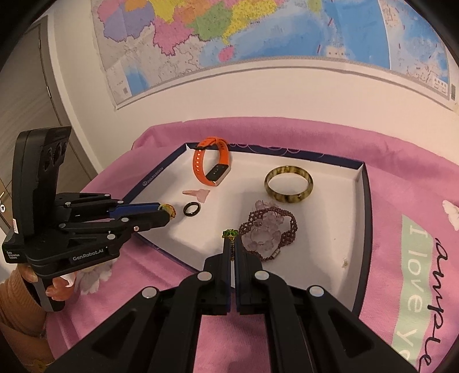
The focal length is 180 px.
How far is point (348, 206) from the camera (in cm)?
17.0
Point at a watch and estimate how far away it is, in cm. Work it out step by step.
Pixel: (220, 170)
Edge pixels: (211, 137), (211, 186)
Apparent span = 186 - 137 = 49 px
Physical span ~ 6.6 cm
Distance = focal length * physical span / apparent span = 180 * 6.6 / 49 = 24.2 cm
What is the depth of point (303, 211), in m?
0.18
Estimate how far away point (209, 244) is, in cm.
18.0
